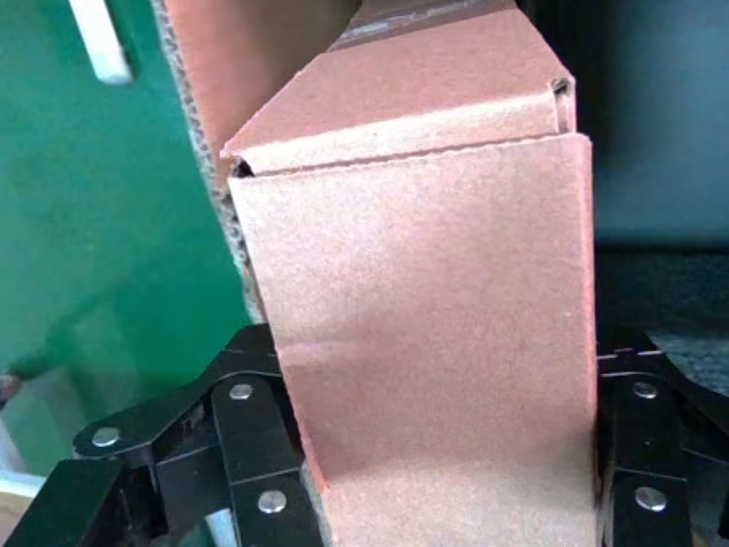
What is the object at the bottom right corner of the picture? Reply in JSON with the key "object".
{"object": "black gripper finger"}
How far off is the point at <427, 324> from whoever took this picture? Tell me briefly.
Depth: 116 mm.
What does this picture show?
A brown cardboard box sits between the black jaws of a gripper, with a green surface on the left and a dark area on the right.
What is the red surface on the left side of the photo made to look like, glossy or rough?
The surface on the left is green, not red, and it looks fairly smooth.
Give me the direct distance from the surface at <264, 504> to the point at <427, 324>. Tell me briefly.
approx 38 mm
